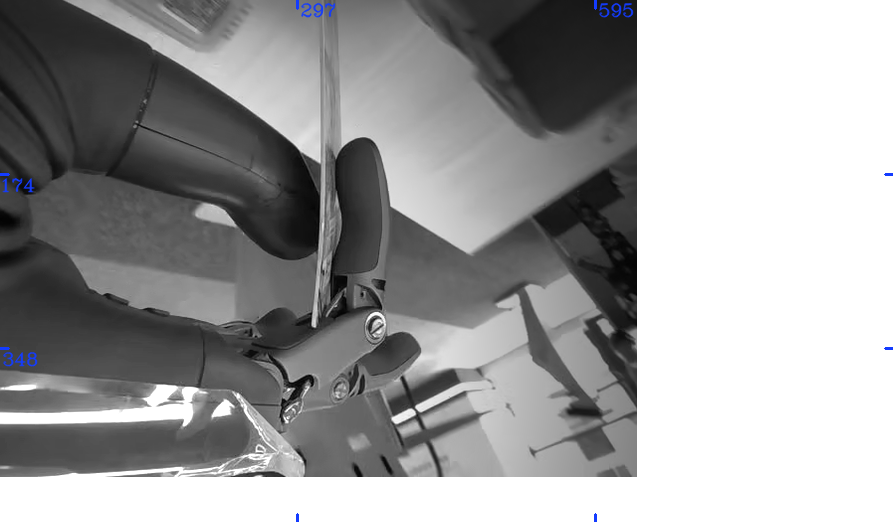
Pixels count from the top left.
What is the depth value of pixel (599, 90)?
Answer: 16.5 cm
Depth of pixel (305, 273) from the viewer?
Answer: 123.7 cm
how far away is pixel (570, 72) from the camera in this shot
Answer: 17.4 cm
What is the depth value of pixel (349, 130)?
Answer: 33.6 cm
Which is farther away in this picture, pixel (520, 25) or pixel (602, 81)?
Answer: Pixel (520, 25)
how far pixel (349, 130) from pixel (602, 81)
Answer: 19.3 cm
